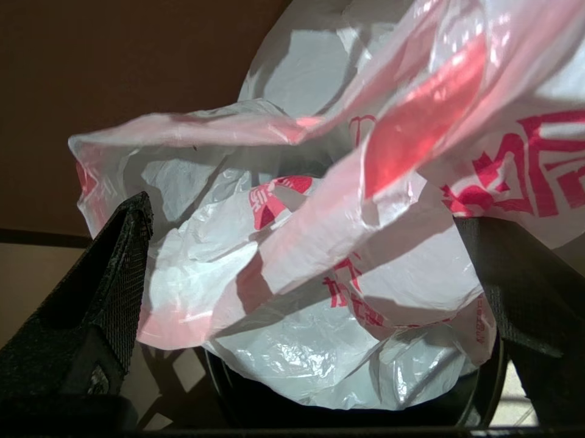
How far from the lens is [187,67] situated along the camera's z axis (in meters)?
0.624

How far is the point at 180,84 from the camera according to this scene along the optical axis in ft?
2.077

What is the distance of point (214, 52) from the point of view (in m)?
0.645

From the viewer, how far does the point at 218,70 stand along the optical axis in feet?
2.179

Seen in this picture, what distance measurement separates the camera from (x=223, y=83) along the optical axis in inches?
26.97

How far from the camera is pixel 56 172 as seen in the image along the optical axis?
589 millimetres

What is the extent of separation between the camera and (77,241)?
65.8 centimetres

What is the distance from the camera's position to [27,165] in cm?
55.2

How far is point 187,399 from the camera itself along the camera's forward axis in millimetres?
738
